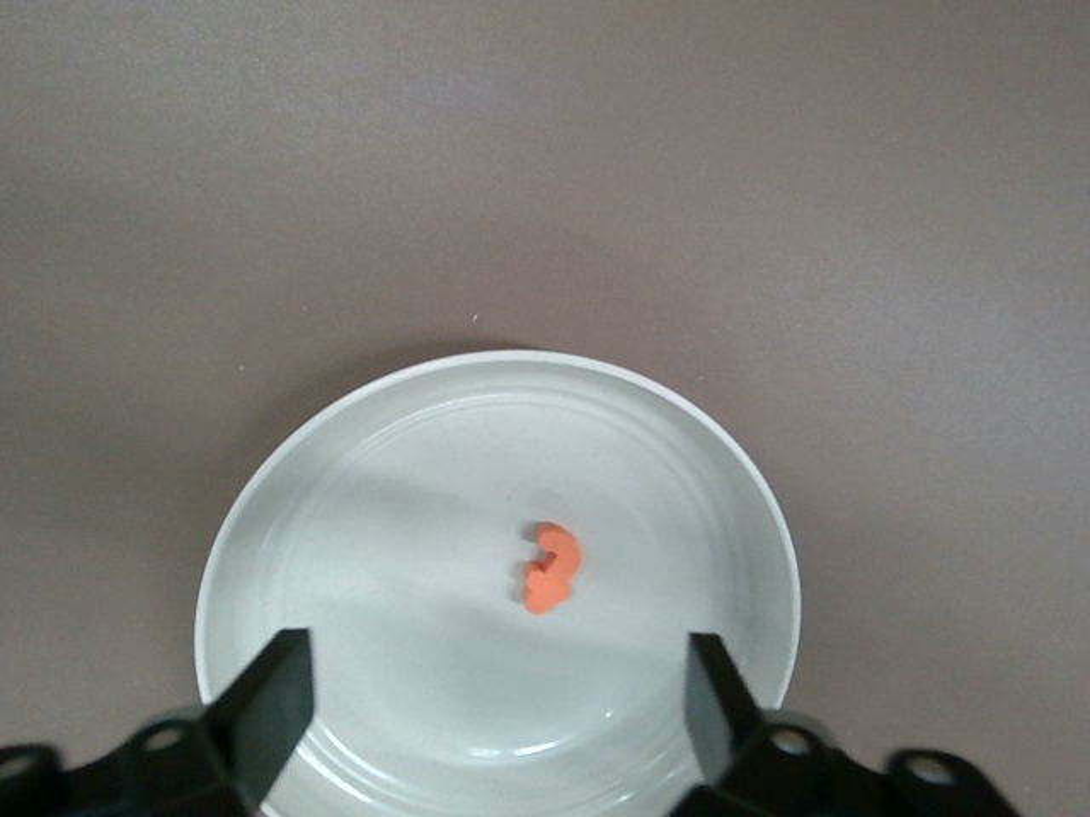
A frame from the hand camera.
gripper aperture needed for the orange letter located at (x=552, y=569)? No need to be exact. Around 18 millimetres across.
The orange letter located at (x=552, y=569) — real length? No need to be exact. It's about 32 millimetres long.
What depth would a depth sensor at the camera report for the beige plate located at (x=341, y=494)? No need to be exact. It's 216 millimetres away.
